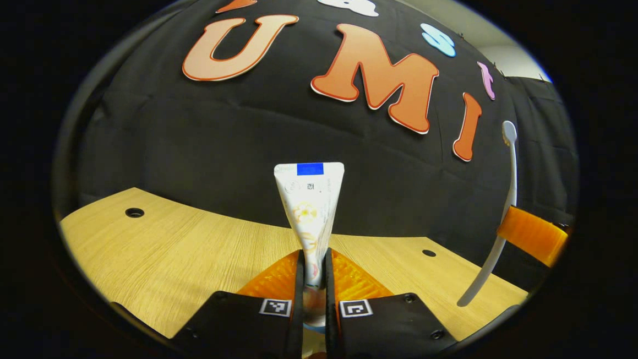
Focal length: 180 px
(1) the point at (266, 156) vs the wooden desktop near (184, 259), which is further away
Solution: the point at (266, 156)
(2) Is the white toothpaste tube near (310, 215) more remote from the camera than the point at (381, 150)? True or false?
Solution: false
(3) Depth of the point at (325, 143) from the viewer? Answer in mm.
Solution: 451 mm
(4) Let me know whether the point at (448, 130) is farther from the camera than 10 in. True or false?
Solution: true
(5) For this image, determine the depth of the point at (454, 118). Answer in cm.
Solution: 49.7 cm
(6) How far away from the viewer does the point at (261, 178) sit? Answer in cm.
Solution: 45.2 cm
